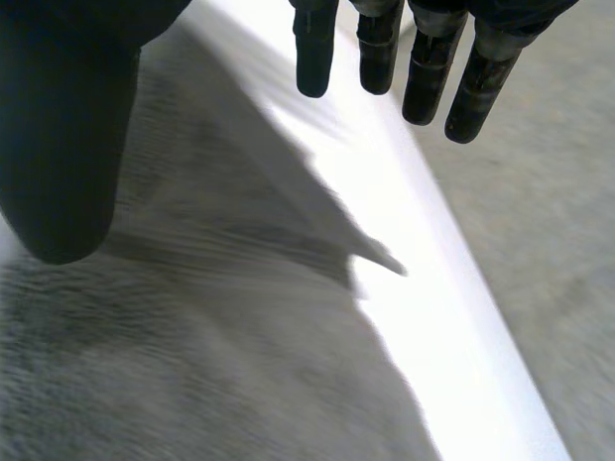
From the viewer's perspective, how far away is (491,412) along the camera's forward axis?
445mm

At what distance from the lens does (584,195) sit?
1.878 ft

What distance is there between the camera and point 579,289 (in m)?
0.556

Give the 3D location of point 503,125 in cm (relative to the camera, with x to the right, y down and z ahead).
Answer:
(33.2, -17.8, 66.4)

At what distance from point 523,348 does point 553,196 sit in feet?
0.768

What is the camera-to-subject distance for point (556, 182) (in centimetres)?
59.8

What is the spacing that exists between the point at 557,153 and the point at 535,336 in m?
0.282

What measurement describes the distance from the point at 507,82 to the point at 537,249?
29.3 centimetres

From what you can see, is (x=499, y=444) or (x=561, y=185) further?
(x=561, y=185)

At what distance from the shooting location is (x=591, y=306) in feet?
1.787

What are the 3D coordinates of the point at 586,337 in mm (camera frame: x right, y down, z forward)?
(385, 148, 542)

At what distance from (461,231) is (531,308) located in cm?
16.0

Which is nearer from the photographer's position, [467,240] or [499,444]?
[499,444]

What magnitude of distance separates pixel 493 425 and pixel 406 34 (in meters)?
0.741

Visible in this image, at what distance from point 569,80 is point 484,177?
189 mm

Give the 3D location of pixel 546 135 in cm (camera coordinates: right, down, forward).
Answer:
(37.7, -15.1, 61.9)

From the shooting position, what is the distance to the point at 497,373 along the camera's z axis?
19.76 inches

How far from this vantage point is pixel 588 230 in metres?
0.562

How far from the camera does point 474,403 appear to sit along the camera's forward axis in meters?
0.429

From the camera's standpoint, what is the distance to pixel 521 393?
20.61 inches
